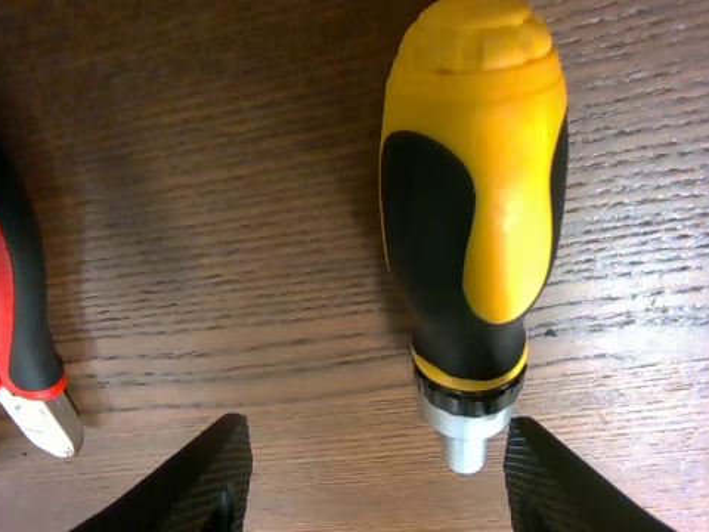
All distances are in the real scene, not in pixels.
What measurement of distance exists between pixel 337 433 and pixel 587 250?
87mm

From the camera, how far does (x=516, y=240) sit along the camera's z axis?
69 millimetres

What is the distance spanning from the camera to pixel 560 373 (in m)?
0.121

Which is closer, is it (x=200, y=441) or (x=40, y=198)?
(x=200, y=441)

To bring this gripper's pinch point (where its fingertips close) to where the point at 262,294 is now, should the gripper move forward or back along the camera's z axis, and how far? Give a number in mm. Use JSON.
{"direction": "forward", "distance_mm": 22}

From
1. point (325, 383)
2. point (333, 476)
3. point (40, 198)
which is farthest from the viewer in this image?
point (333, 476)

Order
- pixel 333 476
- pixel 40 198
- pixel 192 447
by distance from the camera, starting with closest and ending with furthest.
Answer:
pixel 192 447 < pixel 40 198 < pixel 333 476

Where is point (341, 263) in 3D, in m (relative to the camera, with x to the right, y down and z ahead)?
(-0.003, 0.000, 0.110)

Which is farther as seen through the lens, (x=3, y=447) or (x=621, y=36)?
(x=3, y=447)

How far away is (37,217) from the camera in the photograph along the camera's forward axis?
11.1 cm

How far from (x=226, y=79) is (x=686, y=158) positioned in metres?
0.090

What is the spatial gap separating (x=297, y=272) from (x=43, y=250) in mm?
61

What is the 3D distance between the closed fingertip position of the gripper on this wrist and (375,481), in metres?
0.067

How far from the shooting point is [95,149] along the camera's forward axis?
10.1 centimetres

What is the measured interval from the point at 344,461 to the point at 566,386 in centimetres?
7.0

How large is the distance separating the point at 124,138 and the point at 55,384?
2.92 inches

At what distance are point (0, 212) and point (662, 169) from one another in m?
0.133

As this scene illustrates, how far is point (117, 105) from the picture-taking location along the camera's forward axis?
0.313 ft

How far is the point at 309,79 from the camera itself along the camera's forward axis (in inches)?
3.50

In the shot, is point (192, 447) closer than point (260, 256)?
Yes

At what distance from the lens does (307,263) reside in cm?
11.1

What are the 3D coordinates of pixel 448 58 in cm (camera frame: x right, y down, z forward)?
(1.2, -2.7, 6.1)

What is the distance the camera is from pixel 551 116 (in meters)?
0.062

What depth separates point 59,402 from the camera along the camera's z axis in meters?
0.139

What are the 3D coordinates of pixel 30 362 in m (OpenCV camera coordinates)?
(-0.081, 0.024, 0.124)

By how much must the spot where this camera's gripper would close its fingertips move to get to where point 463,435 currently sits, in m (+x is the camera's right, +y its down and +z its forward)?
(0.020, 0.003, 0.009)

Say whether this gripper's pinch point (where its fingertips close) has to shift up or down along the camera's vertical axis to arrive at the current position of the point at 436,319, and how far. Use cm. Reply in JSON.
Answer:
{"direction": "up", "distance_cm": 2.5}
